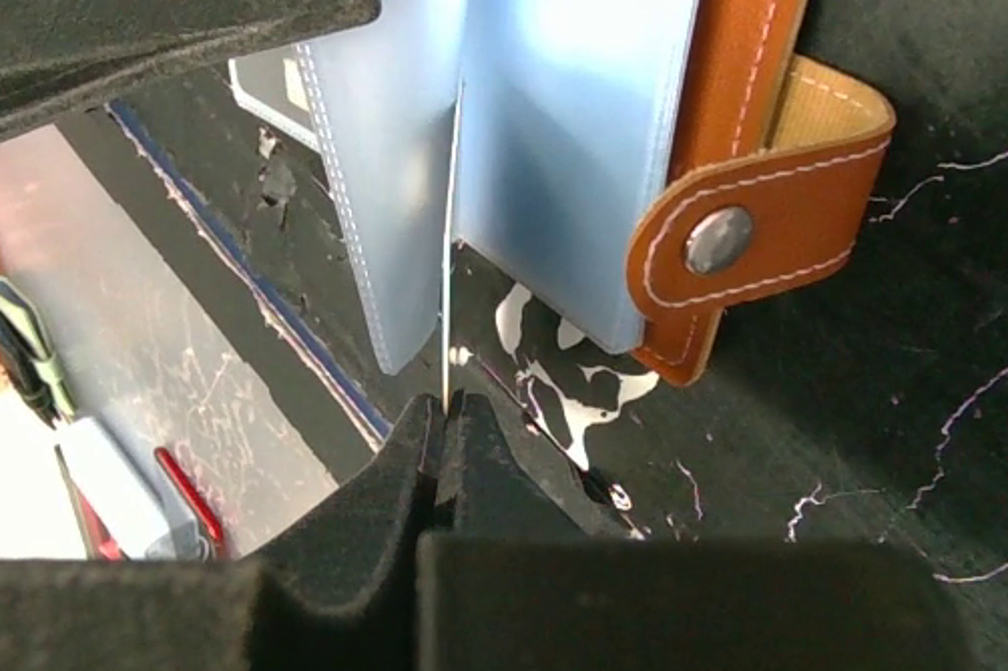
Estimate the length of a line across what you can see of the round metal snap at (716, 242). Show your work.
Physical size ≈ 1.0 cm
Endpoints: (690, 269), (748, 210)
Size in the image = √((748 − 690)² + (269 − 210)²) = 83 px
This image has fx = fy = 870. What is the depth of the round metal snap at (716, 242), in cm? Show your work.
Distance from the camera = focal length × physical size / size in the image = 870 × 1.0 / 83 = 10.5 cm
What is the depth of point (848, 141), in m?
0.111
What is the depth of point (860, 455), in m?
0.144
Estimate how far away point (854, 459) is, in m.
0.145
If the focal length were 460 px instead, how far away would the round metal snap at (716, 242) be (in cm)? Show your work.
Distance from the camera = focal length × physical size / size in the image = 460 × 1.0 / 83 = 5.5 cm
